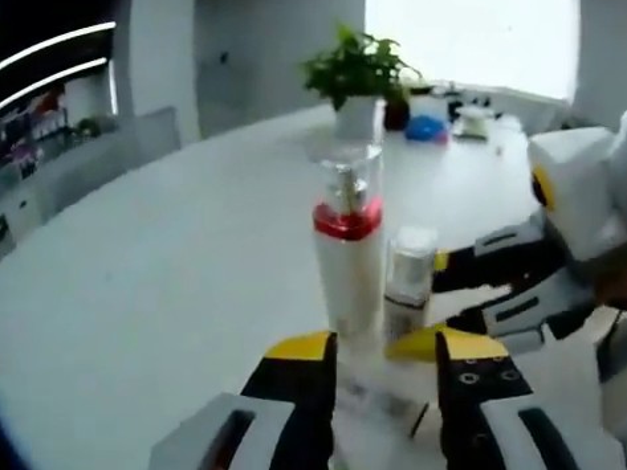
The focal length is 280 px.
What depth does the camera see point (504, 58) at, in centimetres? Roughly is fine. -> 141 cm
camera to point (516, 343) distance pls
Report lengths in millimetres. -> 117 mm
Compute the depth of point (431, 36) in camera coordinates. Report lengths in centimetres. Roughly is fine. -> 161 cm
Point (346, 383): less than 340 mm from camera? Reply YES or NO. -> YES
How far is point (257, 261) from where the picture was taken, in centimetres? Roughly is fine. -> 35 cm
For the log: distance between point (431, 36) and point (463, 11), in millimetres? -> 343 mm
